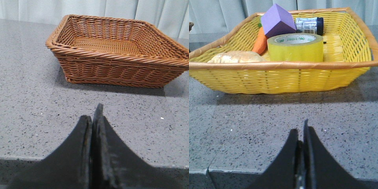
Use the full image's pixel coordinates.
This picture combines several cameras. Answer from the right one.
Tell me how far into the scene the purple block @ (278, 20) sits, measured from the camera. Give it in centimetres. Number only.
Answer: 45.9
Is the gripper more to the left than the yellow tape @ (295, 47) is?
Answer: No
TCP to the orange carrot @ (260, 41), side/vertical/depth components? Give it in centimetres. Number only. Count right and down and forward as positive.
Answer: (-10.0, -1.6, 38.3)
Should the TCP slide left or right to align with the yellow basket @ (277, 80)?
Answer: left
